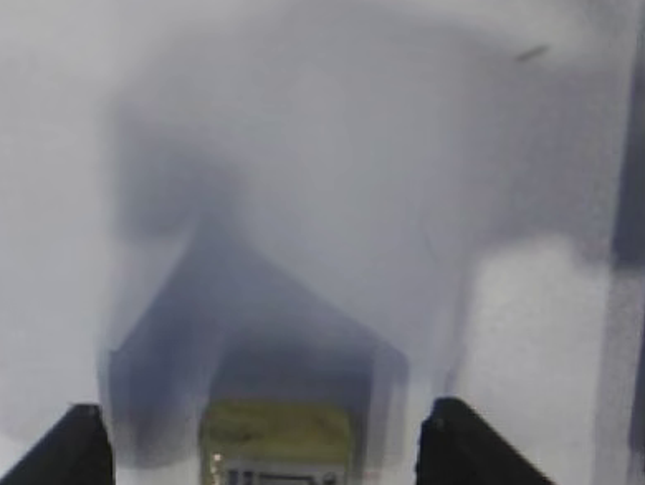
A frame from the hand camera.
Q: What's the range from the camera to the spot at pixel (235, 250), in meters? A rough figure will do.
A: 0.11
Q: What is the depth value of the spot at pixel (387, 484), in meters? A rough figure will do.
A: 0.13
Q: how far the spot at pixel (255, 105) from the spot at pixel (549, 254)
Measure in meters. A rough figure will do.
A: 0.05
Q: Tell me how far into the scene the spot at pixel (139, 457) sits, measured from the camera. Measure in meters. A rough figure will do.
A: 0.13
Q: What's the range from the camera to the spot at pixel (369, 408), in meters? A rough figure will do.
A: 0.13
